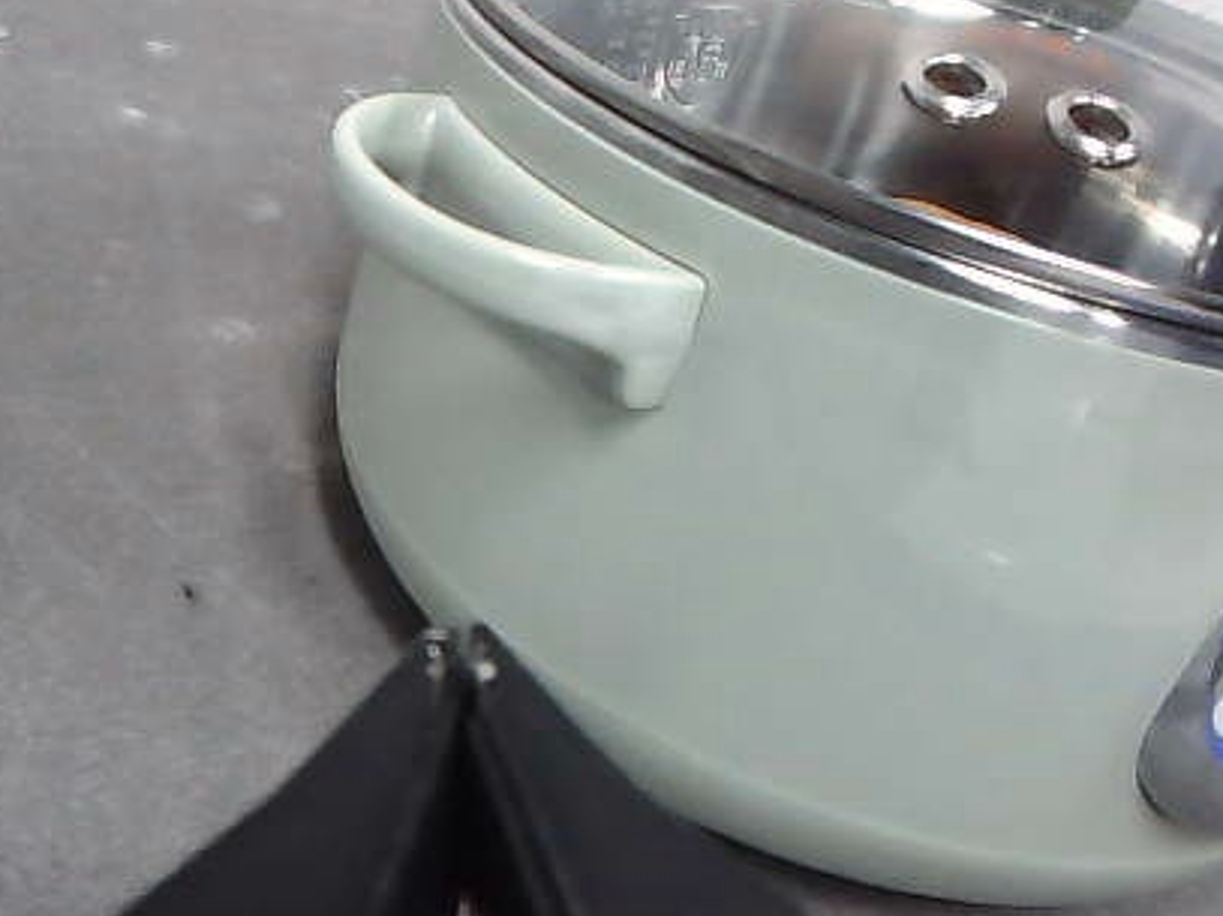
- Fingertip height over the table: 12 cm.
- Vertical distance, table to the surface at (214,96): 0 cm.
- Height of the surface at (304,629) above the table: 0 cm.
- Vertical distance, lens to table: 22 cm.
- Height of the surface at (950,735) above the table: 5 cm.
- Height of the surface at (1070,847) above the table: 3 cm.
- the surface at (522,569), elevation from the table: 5 cm.
